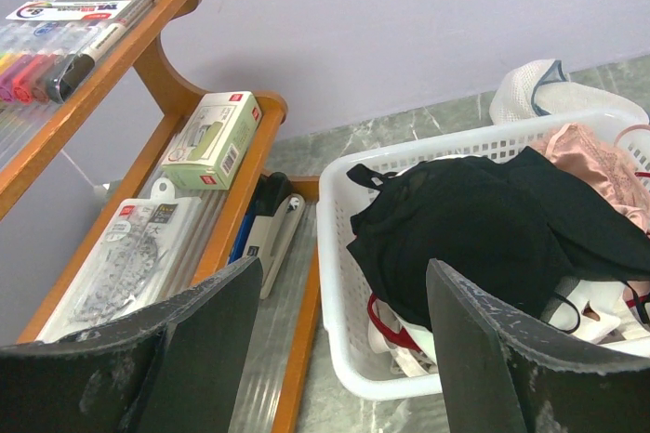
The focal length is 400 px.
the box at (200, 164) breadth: 0.064 m
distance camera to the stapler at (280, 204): 0.498 m
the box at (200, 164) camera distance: 0.360 m
